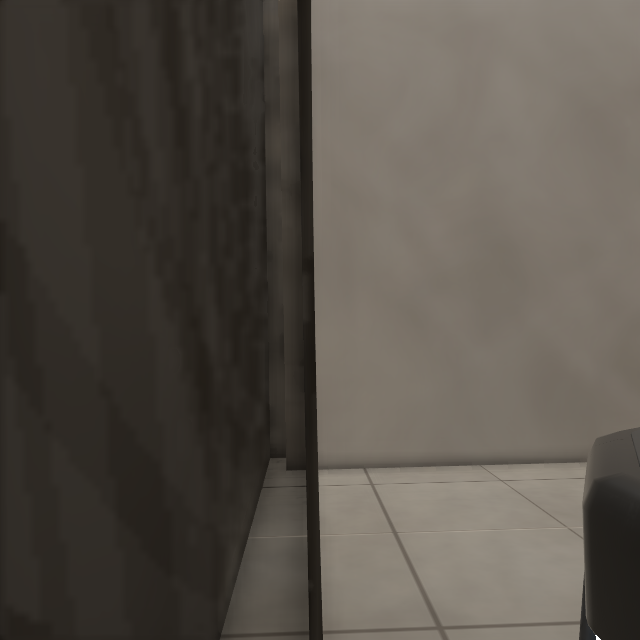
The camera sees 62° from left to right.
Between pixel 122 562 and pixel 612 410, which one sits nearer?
pixel 122 562

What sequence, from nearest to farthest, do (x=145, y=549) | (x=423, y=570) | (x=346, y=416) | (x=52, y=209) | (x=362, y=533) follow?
(x=52, y=209), (x=145, y=549), (x=423, y=570), (x=362, y=533), (x=346, y=416)

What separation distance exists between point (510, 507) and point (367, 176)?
33.77 inches

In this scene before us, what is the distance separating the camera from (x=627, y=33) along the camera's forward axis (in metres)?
1.42

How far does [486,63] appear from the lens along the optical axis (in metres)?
1.40

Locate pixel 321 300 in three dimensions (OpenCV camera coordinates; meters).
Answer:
(0.004, -0.050, 1.366)

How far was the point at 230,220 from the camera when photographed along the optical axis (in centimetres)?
74.4

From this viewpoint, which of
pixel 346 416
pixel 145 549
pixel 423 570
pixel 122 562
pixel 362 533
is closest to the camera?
pixel 122 562

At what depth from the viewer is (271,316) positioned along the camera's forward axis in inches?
59.44

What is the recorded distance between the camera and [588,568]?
0.28 meters

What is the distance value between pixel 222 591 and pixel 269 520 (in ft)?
1.20

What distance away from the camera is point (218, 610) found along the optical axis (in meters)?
0.58

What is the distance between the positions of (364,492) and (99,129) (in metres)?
1.02

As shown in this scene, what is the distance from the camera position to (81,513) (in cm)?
23.3

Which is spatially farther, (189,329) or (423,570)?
(423,570)

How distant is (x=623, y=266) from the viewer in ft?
4.57

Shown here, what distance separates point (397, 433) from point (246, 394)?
1.903 feet

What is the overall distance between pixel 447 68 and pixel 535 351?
0.78 meters

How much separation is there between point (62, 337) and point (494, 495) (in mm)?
1064

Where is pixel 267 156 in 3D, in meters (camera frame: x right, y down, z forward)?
(-0.152, -0.473, 1.527)

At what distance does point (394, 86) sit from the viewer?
1.39 meters

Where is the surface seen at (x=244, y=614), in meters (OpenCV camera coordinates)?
(-0.092, 0.359, 0.642)
